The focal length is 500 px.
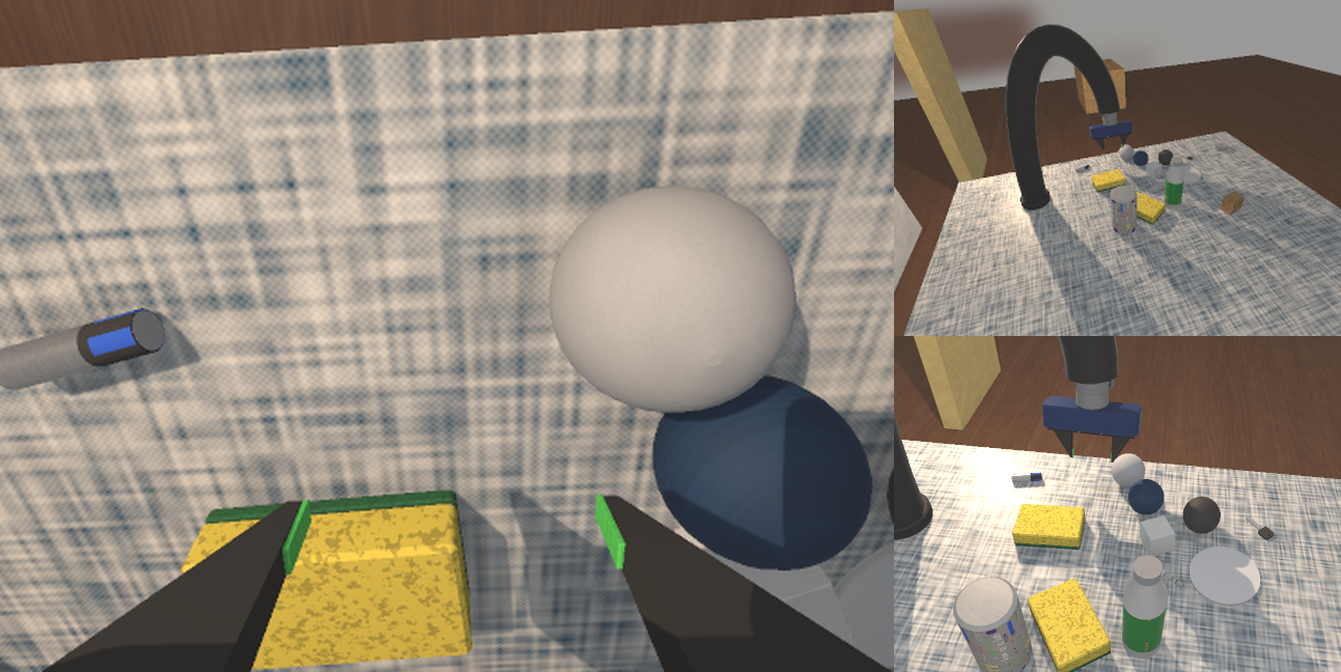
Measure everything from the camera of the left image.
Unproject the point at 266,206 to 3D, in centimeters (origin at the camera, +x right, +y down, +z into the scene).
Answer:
(-5.2, -3.8, 14.5)

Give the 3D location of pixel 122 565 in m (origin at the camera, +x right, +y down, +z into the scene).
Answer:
(-0.140, 0.098, 0.224)

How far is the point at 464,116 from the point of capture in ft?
0.436

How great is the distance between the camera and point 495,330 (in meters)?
0.166

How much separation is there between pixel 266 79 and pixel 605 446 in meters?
0.164

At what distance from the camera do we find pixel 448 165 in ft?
0.457

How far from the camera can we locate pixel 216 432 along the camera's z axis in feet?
0.614

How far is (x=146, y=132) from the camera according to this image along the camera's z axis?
135 millimetres

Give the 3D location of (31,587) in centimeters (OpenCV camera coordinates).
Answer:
(-18.4, 11.1, 23.1)

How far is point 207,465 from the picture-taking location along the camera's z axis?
0.196m

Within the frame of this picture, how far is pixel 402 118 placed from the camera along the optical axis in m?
0.133

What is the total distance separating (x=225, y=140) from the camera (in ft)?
0.445

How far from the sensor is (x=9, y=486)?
7.88 inches

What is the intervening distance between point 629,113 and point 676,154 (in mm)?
19

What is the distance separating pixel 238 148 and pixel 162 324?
0.213ft

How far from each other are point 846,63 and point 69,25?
1.079m
